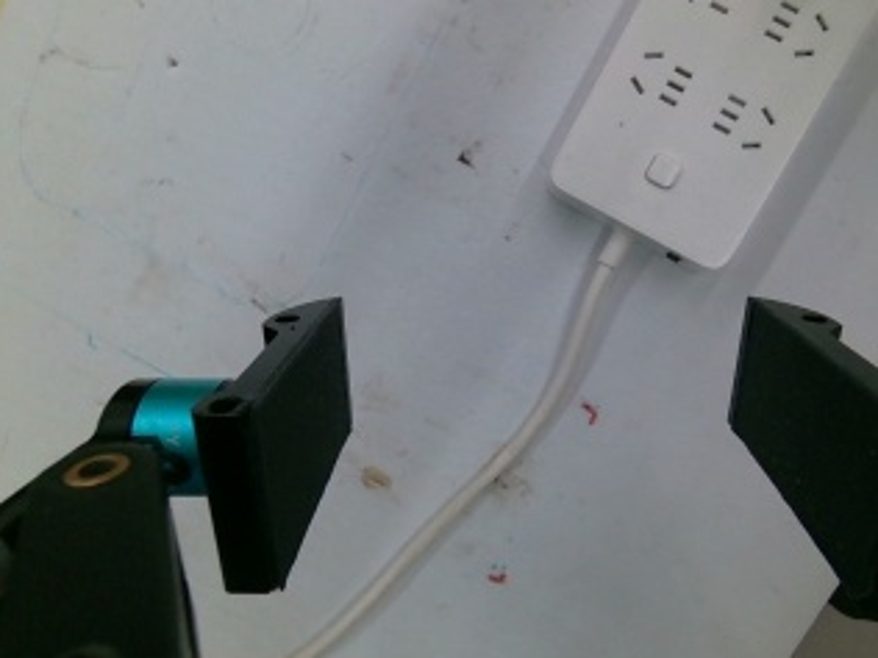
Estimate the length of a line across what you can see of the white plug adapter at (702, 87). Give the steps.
Physical size ≈ 8.7 cm
Endpoints: (615, 36), (797, 143)
Apparent size = sqrt((797 - 615)^2 + (143 - 36)^2) = 211 px
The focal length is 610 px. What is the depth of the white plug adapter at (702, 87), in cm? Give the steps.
Depth = focal length * physical size / apparent size = 610 * 8.7 / 211 = 25.2 cm
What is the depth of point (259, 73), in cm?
29.3
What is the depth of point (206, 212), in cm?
30.1
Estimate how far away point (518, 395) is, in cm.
29.3
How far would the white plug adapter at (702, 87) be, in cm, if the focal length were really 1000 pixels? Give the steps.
Depth = focal length * physical size / apparent size = 1000 * 8.7 / 211 = 41.2 cm
